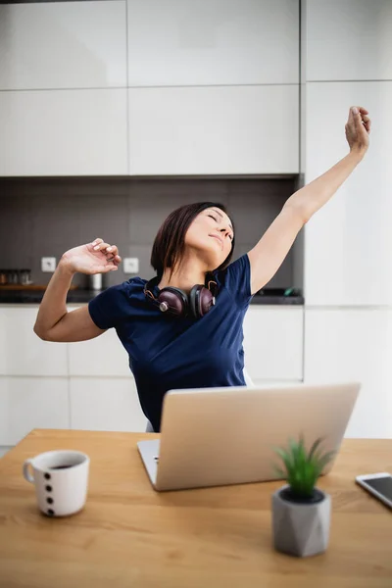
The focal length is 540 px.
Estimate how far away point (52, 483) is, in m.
0.807
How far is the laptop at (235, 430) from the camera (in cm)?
86.6
